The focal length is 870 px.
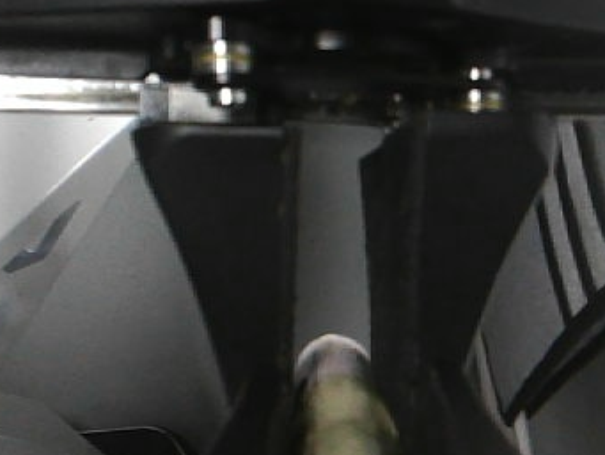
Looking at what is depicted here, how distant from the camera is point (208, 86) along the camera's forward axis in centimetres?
12.1

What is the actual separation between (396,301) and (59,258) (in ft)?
1.253

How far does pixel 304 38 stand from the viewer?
0.418ft

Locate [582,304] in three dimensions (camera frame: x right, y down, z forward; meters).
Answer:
(0.161, 0.044, 0.495)

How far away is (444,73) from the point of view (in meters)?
0.128

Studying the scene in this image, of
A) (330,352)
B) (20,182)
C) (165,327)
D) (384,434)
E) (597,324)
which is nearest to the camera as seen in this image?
(384,434)

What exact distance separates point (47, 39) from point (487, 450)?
0.090 meters

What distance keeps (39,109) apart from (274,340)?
2.07 inches

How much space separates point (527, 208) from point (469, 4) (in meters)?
0.031

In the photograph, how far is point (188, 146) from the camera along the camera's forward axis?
0.121 metres

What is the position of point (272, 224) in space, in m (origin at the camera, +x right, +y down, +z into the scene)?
(-0.004, 0.000, 0.124)

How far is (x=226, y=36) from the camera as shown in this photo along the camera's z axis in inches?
4.80

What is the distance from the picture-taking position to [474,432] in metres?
0.095

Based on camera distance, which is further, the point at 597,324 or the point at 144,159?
the point at 597,324

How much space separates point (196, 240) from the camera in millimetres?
124

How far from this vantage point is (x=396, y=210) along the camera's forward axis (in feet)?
0.440

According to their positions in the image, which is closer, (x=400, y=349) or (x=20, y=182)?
(x=400, y=349)

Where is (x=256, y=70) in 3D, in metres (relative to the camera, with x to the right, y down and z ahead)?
(-0.007, -0.022, 0.122)

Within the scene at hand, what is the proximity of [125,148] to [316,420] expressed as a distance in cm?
36.1

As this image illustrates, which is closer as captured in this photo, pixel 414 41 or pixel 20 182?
pixel 414 41

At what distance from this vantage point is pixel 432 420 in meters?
0.104

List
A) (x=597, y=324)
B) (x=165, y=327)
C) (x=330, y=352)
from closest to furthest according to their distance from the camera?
1. (x=330, y=352)
2. (x=597, y=324)
3. (x=165, y=327)

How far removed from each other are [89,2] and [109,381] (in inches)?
44.34
